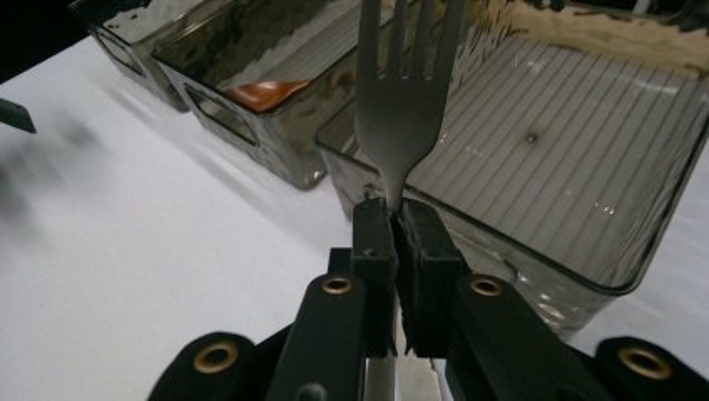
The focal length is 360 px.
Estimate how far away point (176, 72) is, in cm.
26.5
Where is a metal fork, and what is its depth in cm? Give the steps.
Position in the image: (400, 102)
Opposite edges: (357, 93), (443, 108)
Size in the image = √((443 − 357)² + (108 − 93)²) = 87 px
Actual size ≈ 2.0 cm
Depth = focal length × actual size ÷ size in the image = 360 × 2.0 ÷ 87 = 8.3 cm
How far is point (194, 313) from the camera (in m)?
0.231
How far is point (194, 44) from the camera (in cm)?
31.0
